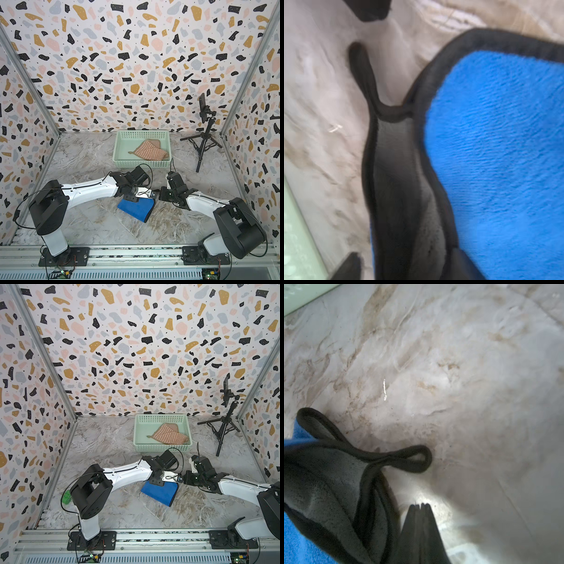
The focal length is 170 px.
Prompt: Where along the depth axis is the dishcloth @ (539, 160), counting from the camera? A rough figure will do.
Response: about 8 centimetres

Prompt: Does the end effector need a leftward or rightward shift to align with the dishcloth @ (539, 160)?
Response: right

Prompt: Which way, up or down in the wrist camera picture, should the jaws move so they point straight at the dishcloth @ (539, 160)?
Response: up

